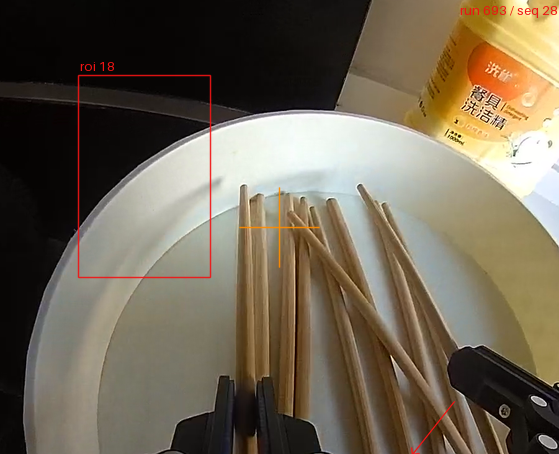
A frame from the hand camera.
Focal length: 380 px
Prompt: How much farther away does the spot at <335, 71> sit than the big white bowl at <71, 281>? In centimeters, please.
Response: 14.2 cm.

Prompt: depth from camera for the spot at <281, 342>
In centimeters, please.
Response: 17.1 cm.

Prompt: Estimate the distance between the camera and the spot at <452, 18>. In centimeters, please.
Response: 27.6 cm.

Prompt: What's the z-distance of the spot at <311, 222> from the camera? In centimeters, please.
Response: 22.2 cm.

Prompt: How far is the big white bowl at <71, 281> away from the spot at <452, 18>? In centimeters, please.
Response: 34.5 cm.

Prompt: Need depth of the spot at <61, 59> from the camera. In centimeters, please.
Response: 28.0 cm.

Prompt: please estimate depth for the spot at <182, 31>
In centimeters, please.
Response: 25.5 cm.

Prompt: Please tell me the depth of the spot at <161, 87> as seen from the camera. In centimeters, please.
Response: 29.6 cm.

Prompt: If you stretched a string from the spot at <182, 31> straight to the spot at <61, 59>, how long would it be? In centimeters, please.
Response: 12.3 cm.

